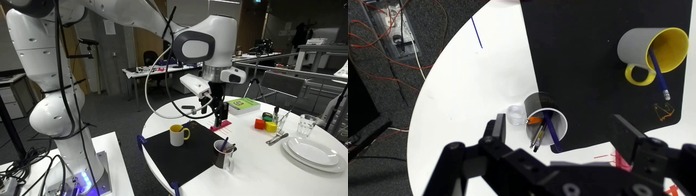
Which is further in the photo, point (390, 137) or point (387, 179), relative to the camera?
point (387, 179)

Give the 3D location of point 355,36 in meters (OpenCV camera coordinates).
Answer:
(-0.905, -0.342, 1.034)

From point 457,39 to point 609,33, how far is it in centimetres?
33.7

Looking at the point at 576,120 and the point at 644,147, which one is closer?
the point at 644,147

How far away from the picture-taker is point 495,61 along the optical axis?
1.390 feet

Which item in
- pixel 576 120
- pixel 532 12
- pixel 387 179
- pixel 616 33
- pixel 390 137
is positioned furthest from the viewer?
pixel 387 179

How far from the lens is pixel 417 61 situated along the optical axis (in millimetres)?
1100

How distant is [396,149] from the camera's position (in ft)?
4.230

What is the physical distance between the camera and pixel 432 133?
47.5cm

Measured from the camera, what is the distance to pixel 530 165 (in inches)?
3.42

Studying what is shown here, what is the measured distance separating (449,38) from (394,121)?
660 mm

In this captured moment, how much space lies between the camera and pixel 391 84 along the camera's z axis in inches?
44.61

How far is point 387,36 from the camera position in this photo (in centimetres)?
104.8

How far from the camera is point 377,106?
46.11 inches

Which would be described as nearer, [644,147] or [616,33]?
[644,147]

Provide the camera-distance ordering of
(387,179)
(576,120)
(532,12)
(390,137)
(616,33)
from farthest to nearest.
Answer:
(387,179) > (390,137) > (576,120) > (616,33) > (532,12)

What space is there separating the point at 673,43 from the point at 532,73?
286mm

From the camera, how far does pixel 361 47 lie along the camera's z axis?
105.6cm

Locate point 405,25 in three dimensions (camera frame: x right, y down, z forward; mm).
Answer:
(-632, -404, 1033)

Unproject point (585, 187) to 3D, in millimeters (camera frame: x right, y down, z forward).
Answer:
(25, 35, 72)

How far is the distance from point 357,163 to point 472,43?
58.77 inches

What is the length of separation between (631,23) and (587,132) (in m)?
0.283

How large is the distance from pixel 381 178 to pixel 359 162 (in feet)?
0.628
